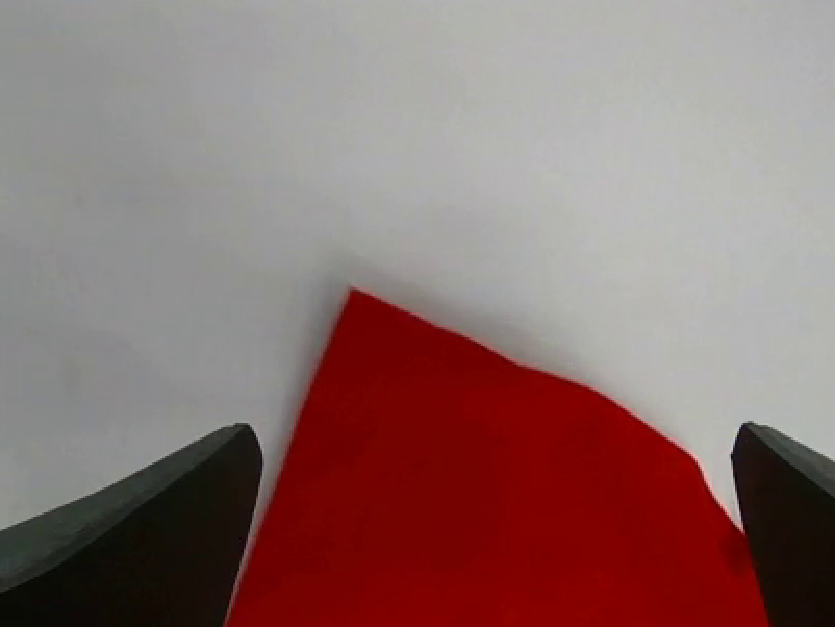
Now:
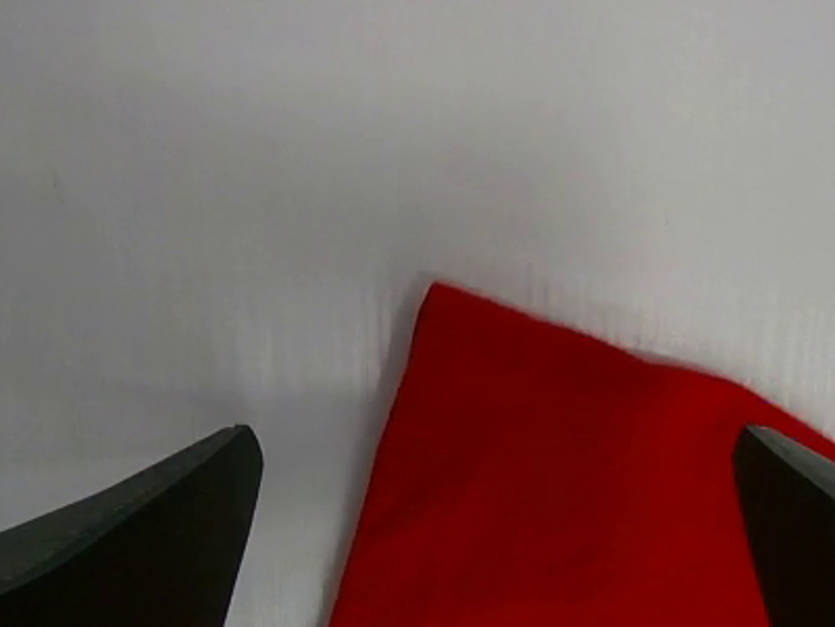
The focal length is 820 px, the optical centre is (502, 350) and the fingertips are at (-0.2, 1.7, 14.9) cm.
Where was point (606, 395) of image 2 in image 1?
[488, 392]
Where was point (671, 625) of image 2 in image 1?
[543, 601]
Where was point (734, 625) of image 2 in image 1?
[599, 608]
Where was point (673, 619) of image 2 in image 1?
[545, 595]
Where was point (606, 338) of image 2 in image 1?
[490, 346]
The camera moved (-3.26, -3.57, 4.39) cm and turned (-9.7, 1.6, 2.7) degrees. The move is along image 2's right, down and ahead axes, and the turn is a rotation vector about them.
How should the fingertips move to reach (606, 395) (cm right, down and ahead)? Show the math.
Same point in image 1: (488, 392)
Lens distortion: small
Without the rotation = (488, 392) rotated by (9.7, -1.6, -2.7) degrees = (464, 254)
Disparity in x = 464 - 606 = -142 px
Pixels from centre = 464 - 502 = -38 px
Depth = (focal length * move right - pixels from centre * move ahead) / disparity = (820 * (-3.26) - (-38) * 4.39) / (-142) = (-2673.2 - (-166.82)) / (-142) = -2506.38 / (-142) = 17.7 cm
Right of the camera = (x - centre x) * depth / focal length = (606 - 502) * 17.7 / 820 = 2.2 cm
Down from the camera = (y - centre y) * depth / focal length = (395 - 350) * 17.7 / 820 = 1.0 cm
Offset = (right, down, depth) - fingertips = (2.2, 1.0, 17.7) - (-0.2, 1.7, 14.9) = (2.4, -0.7, 2.8) cm
If I closed now, would that point be between the fingertips? no
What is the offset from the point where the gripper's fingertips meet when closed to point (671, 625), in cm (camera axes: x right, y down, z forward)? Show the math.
Same point in image 1: (543, 601)
Lens distortion: small
Without the rotation = (543, 601) rotated by (9.7, -1.6, -2.7) degrees = (527, 454)
Disparity in y = 454 - 625 = -171 px
Pixels from centre = 454 - 350 = 104 px
Depth = (focal length * move down - pixels from centre * move ahead) / disparity = (820 * (-3.57) - 104 * 4.39) / (-171) = (-2927.4 - 456.56) / (-171) = -3383.96 / (-171) = 19.8 cm
Right of the camera = (x - centre x) * depth / focal length = (671 - 502) * 19.8 / 820 = 4.1 cm
Down from the camera = (y - centre y) * depth / focal length = (625 - 350) * 19.8 / 820 = 6.6 cm
Offset = (right, down, depth) - fingertips = (4.1, 6.6, 19.8) - (-0.2, 1.7, 14.9) = (4.3, 4.9, 4.9) cm
If I closed now, would that point be between the fingertips? no
